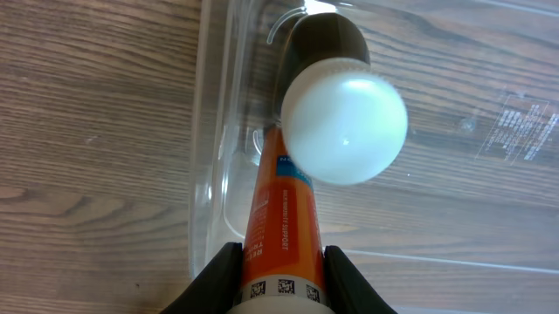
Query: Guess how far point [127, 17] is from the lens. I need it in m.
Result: roughly 0.154 m
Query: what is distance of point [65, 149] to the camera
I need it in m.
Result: roughly 0.188 m
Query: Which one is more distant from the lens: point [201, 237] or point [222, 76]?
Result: point [201, 237]
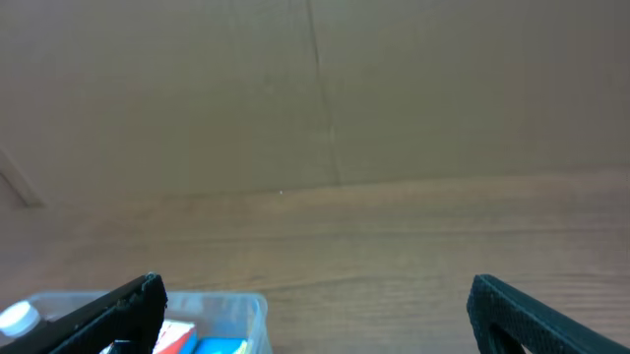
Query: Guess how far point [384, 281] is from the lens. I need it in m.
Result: roughly 0.435 m
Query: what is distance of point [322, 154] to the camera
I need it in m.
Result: roughly 0.650 m
